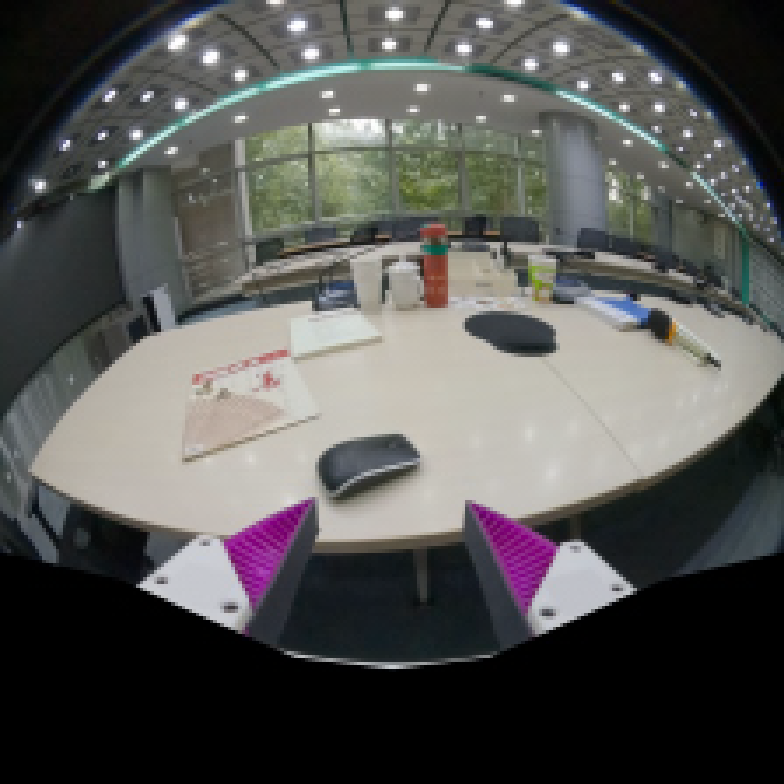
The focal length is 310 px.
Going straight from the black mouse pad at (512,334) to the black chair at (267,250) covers 477.8 centimetres.
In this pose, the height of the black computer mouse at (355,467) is 2.6 centimetres.
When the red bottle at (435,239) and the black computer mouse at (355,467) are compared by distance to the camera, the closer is the black computer mouse.
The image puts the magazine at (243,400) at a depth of 45.7 centimetres.
